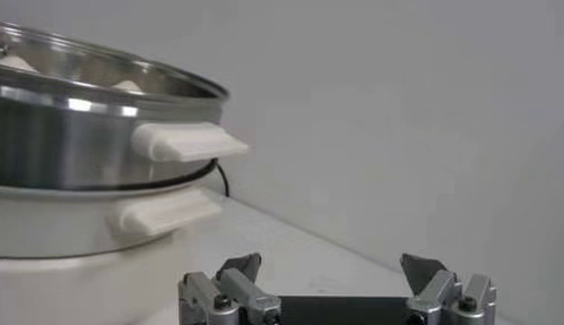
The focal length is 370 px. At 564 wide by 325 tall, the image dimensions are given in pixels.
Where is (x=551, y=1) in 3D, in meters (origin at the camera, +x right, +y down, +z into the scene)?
(0.349, -0.208, 0.453)

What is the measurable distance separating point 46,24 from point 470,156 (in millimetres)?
918

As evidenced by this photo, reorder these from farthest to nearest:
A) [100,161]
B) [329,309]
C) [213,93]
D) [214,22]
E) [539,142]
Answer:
[214,22], [539,142], [213,93], [100,161], [329,309]

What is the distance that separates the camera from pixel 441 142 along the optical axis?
533mm

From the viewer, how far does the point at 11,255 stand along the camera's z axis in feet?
0.894

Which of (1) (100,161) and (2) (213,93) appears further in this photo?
(2) (213,93)

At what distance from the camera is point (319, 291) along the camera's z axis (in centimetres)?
48.6

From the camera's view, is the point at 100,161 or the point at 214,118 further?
the point at 214,118

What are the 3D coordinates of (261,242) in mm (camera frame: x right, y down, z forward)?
(-30, 125, 576)

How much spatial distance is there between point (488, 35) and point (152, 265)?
0.505 m

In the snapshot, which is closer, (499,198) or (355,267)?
(499,198)

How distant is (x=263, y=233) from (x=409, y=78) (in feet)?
1.095

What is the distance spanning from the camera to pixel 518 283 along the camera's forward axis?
0.508 metres

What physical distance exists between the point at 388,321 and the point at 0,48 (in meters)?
0.497

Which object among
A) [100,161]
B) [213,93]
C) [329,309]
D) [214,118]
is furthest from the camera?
[213,93]

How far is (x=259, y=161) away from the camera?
26.73 inches

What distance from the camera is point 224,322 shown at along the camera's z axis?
5.63 inches

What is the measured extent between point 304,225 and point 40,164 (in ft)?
1.510

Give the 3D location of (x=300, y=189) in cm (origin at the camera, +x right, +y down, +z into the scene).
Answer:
(3.3, 4.8, 64.9)

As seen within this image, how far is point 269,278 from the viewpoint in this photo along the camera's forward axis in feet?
1.603

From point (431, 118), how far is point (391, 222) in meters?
0.175

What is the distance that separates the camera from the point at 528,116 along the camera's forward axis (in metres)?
0.478

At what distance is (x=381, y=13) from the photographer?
21.80 inches
